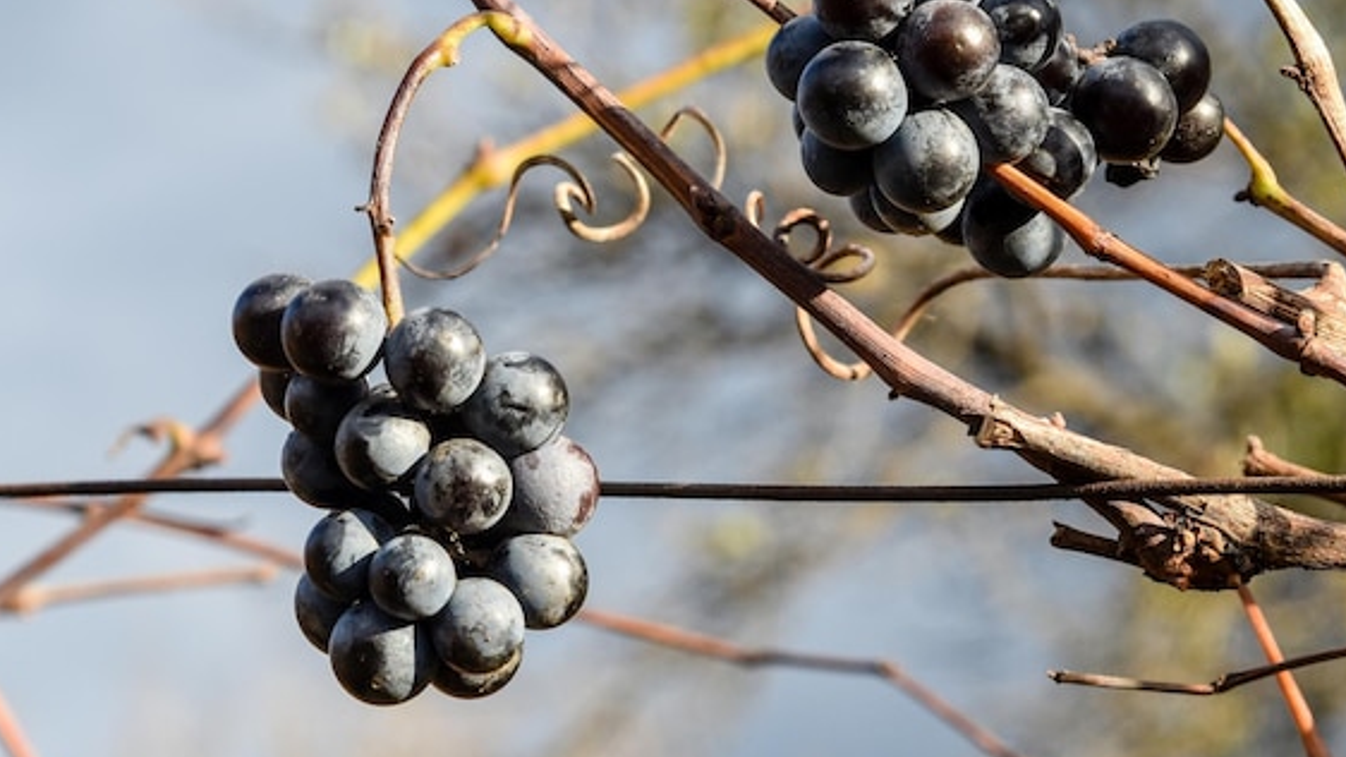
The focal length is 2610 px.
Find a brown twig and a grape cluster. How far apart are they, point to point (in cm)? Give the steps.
Brown twig: at (140, 585), depth ≈ 55.1 cm
Grape cluster: at (975, 94), depth ≈ 31.8 cm
Difference across the image ≈ 17.1 cm
Depth difference = 55.1 - 31.8 = 23.3 cm
Straight-line distance = sqrt(difference across the image^2 + depth difference^2) = sqrt(17.1^2 + 23.3^2) = 28.9 cm
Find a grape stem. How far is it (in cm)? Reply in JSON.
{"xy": [391, 137], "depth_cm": 32.4}
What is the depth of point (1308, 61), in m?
0.329
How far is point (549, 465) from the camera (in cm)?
31.3
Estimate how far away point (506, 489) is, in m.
0.309
